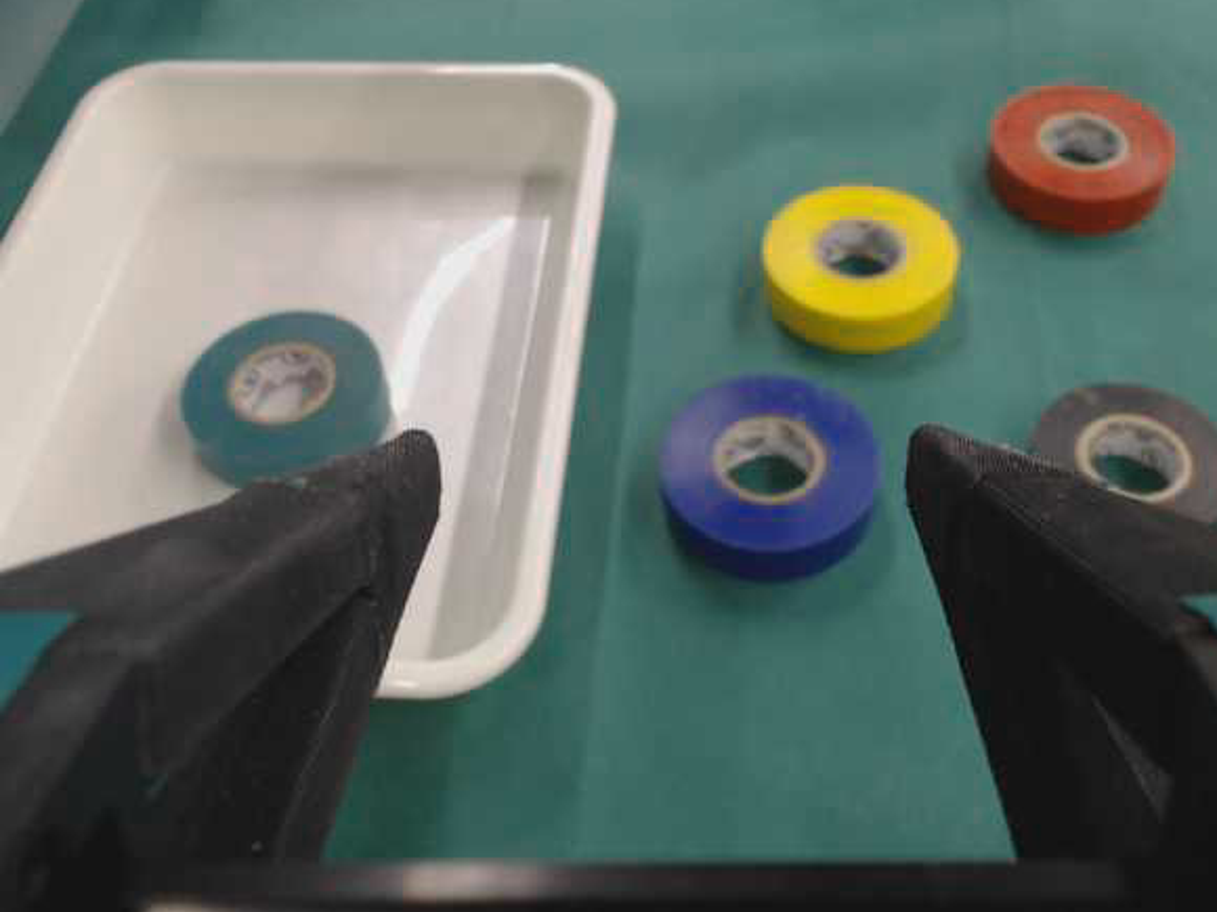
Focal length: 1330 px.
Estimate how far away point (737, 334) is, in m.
0.514
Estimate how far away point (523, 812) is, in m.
0.393
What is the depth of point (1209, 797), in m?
0.092
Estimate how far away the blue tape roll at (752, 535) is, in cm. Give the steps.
Real size ≈ 7.2 cm
Opposite edges: (662, 478), (878, 478)
Apparent size = 878 - 662 = 216 px
Distance = focal length × real size / apparent size = 1330 × 7.2 / 216 = 44.3 cm
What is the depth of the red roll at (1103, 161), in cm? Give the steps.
Real size ≈ 7.1 cm
Opposite edges: (991, 151), (1168, 167)
Apparent size = √((1168 - 991)² + (167 - 151)²) = 178 px
Distance = focal length × real size / apparent size = 1330 × 7.1 / 178 = 53.1 cm
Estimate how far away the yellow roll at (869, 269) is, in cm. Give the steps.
Real size ≈ 7.2 cm
Opposite edges: (764, 269), (955, 269)
Apparent size = 955 - 764 = 191 px
Distance = focal length × real size / apparent size = 1330 × 7.2 / 191 = 50.1 cm
